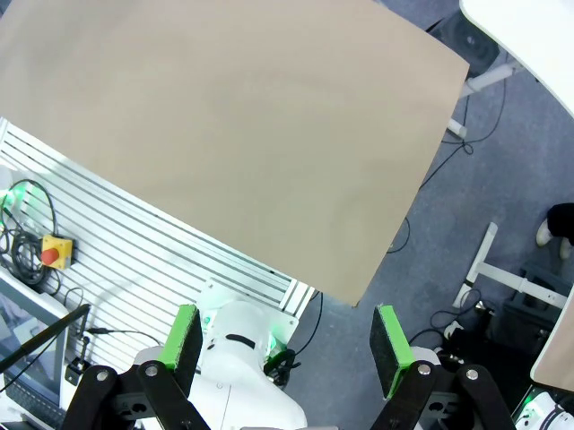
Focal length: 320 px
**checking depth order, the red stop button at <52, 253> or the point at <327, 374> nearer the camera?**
red stop button at <52, 253>

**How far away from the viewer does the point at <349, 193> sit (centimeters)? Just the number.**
60.5

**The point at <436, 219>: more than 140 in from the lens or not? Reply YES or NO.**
NO

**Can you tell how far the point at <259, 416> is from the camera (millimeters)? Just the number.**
380

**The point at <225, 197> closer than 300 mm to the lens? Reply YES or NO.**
NO

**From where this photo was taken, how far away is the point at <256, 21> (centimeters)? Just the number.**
56.0

